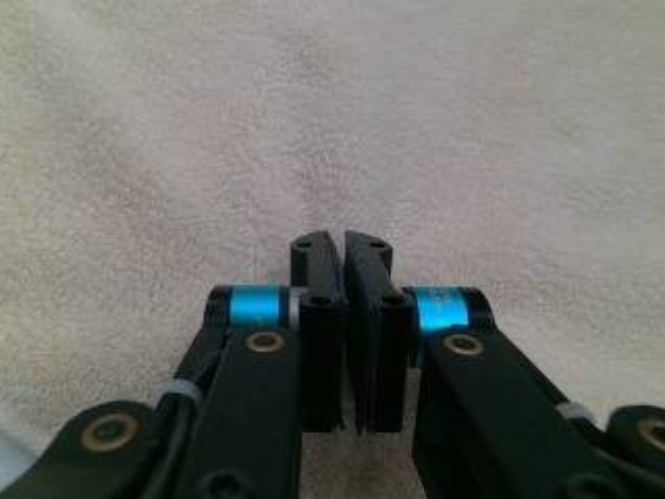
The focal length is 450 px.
Checking: how far is the towel at <289, 115> from my camera right now? In m, please. Number only. 0.164
Can you tell how far point <630, 175> is from the camera? In m, please. Number only. 0.177
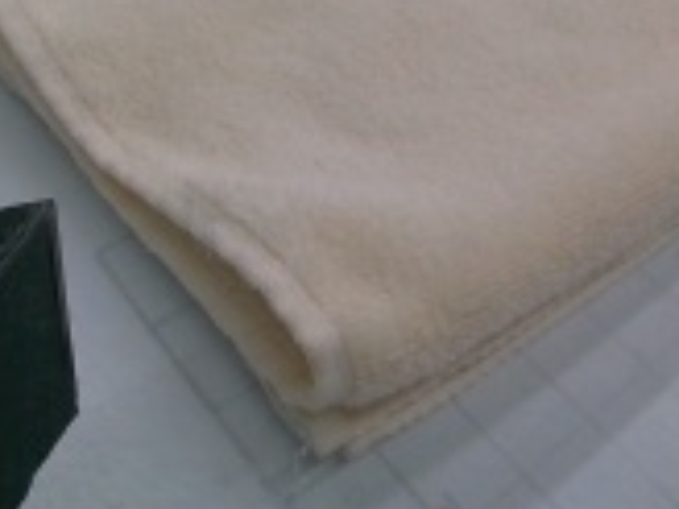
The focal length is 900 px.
Checking: how far is the towel at <469, 51> from my camera right now? In m, please. Number only. 0.218
Can you tell how far point <221, 362> is from the camera? In m, please. Number only. 0.187
